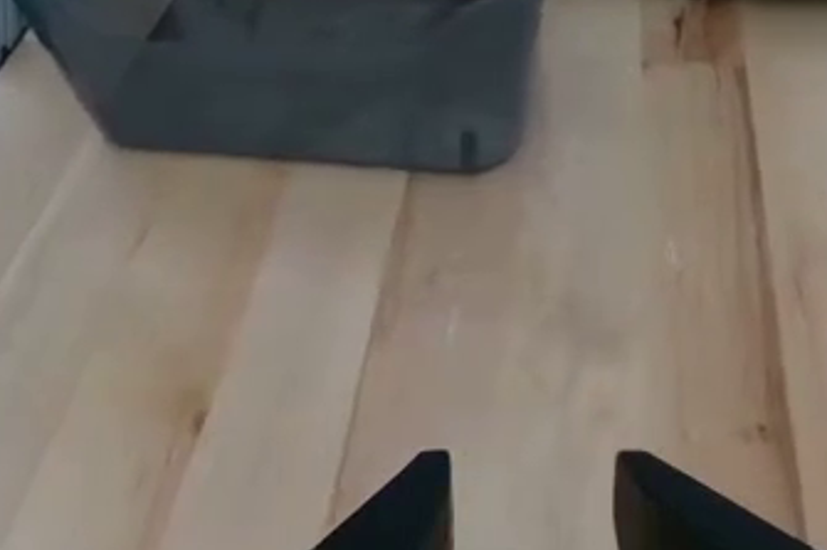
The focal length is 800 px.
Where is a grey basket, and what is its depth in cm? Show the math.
Position in the image: (366, 70)
Edge pixels: (38, 33), (534, 33)
Span in the image = 534 - 38 = 496 px
Real span ~ 18.0 cm
Distance = focal length * real span / span in the image = 800 * 18.0 / 496 = 29.0 cm
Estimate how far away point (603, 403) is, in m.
0.256
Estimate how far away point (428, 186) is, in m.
0.313
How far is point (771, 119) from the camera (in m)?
0.332
